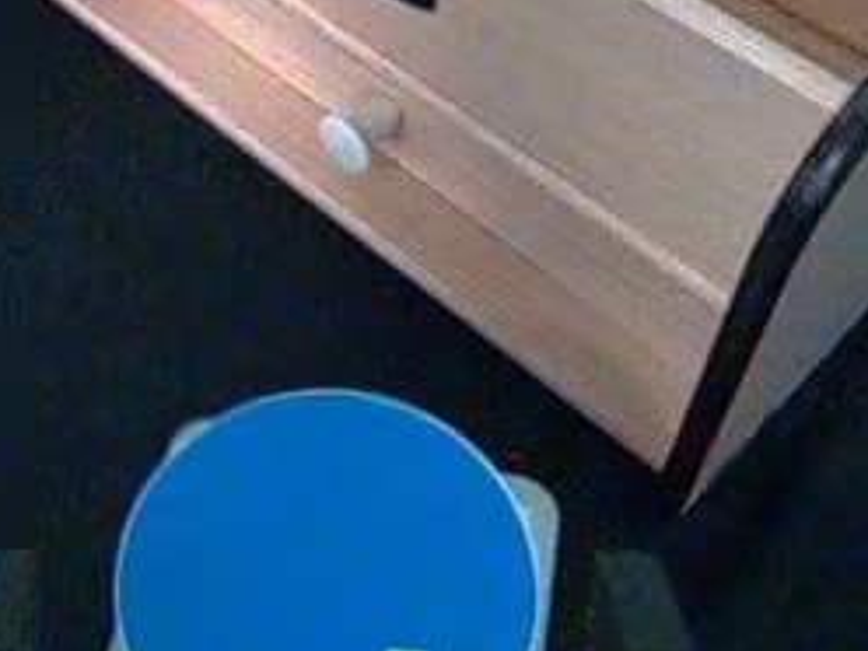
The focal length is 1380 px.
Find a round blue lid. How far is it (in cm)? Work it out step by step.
Pixel: (327, 596)
Opposite edges: (120, 596), (537, 596)
Size in the image = 537 − 120 = 417 px
Physical size ≈ 5.0 cm
Depth = focal length × physical size / size in the image = 1380 × 5.0 / 417 = 16.5 cm
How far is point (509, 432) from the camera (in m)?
0.245
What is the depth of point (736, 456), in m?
0.237
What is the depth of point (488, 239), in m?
0.256
